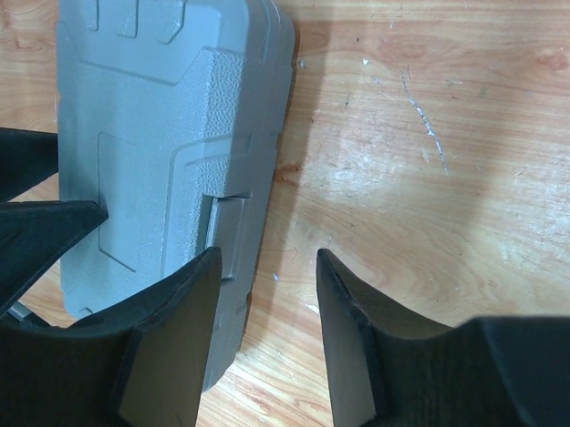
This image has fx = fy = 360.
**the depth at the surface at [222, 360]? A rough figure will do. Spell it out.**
One hundred ninety-six millimetres.

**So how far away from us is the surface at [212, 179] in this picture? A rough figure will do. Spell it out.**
One hundred forty-two millimetres.

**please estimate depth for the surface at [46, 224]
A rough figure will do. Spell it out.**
One hundred sixty-three millimetres.

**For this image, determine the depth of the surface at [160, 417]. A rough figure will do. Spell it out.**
Seventy-eight millimetres.

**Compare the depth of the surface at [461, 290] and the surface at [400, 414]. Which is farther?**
The surface at [461, 290].

